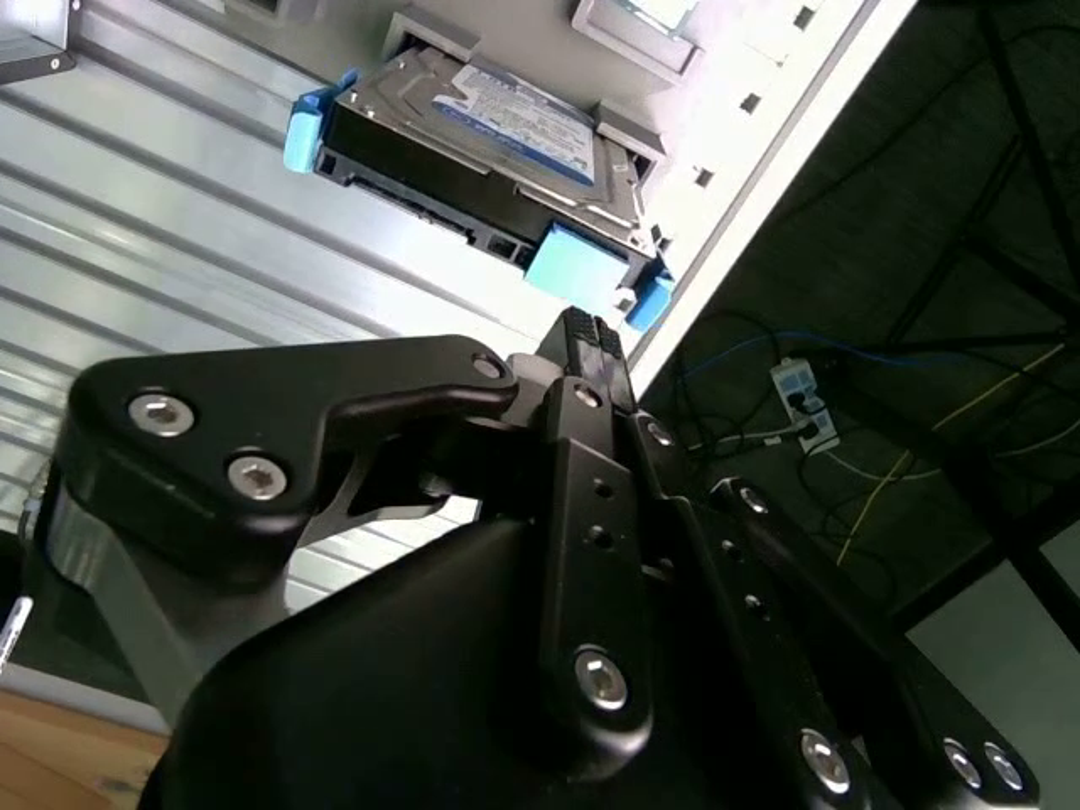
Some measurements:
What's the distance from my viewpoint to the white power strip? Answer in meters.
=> 1.340
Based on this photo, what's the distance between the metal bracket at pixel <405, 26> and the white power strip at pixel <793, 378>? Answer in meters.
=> 1.220
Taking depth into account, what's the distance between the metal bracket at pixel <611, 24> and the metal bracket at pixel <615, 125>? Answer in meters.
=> 0.043
